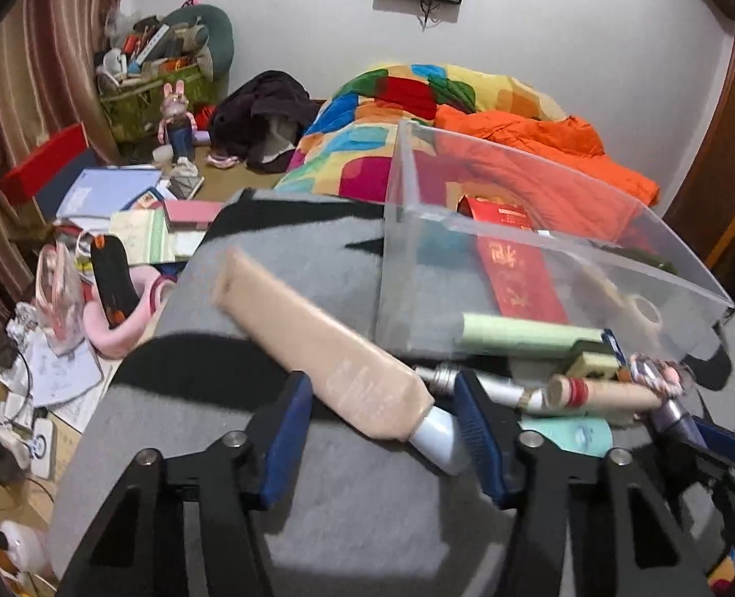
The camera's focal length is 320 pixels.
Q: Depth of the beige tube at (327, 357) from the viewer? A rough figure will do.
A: ~5 in
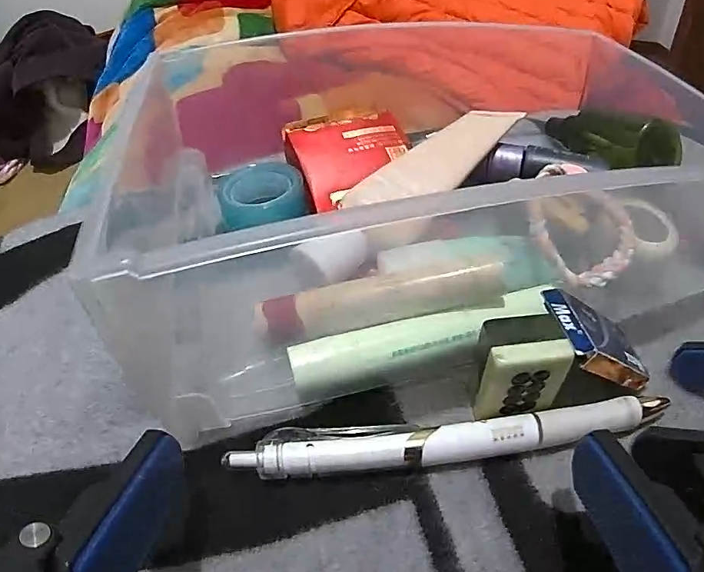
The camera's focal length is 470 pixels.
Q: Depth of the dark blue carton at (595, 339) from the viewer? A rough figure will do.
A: ~5 in
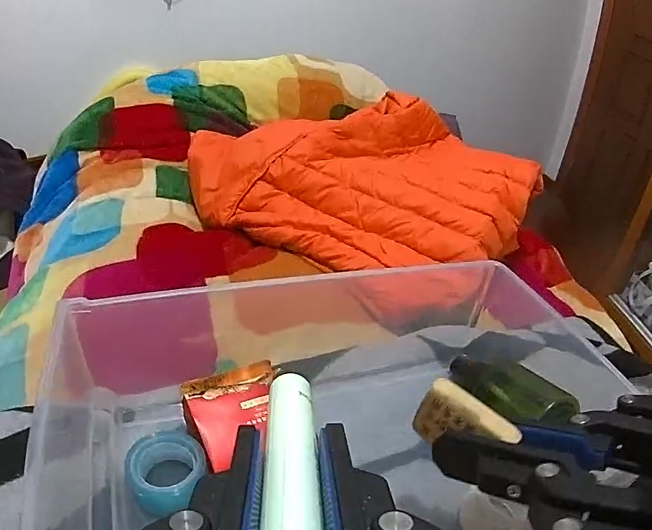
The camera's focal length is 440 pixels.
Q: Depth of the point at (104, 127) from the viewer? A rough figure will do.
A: ~26 in
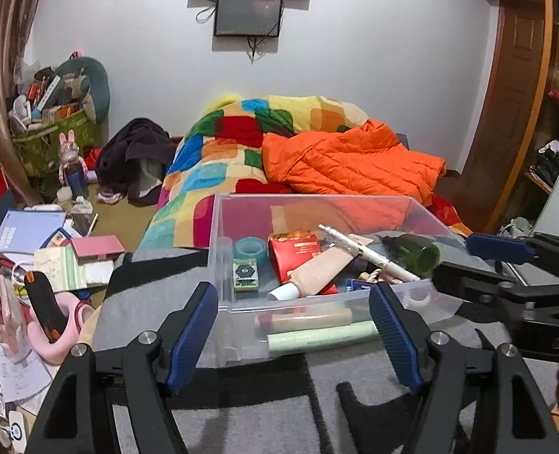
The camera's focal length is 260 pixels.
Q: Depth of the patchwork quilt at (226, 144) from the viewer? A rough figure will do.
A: ~30 in
